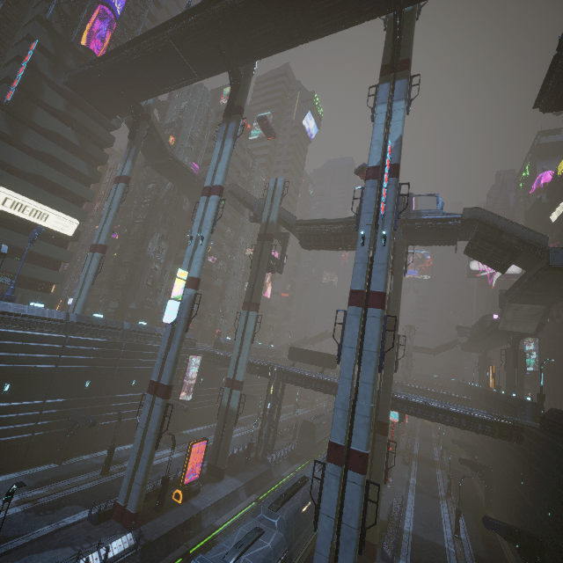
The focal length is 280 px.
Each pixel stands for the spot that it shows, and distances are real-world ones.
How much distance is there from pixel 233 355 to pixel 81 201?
30533mm

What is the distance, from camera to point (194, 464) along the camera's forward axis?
105 feet

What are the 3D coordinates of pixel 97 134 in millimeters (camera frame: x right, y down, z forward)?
(-25676, -20529, 39219)

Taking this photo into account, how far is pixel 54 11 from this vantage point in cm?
3412

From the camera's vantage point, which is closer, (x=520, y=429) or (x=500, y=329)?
(x=520, y=429)

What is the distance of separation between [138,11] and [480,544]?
80.3 meters

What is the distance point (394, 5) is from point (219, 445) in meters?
42.2

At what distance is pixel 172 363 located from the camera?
22859 mm

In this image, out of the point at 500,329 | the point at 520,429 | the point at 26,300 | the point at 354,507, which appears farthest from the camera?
the point at 500,329

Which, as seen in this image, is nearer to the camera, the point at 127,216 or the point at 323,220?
the point at 323,220

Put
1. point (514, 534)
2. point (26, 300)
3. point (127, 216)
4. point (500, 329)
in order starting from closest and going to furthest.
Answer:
1. point (514, 534)
2. point (26, 300)
3. point (500, 329)
4. point (127, 216)

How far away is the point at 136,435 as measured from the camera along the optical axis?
22.4 m

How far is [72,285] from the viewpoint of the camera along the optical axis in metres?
54.5

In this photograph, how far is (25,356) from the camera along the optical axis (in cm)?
2450

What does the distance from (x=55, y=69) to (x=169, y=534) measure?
167 ft

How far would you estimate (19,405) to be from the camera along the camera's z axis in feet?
80.1

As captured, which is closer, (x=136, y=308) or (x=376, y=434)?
(x=376, y=434)

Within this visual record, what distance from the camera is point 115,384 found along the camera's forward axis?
32094mm

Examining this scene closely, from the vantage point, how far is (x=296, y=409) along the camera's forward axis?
66.1 meters

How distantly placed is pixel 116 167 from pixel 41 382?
50034 millimetres

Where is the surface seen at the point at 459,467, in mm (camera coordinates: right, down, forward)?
(31423, 32820, 49656)

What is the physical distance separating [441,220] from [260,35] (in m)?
24.2

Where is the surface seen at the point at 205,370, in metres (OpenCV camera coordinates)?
(-12.11, 14.21, 44.81)
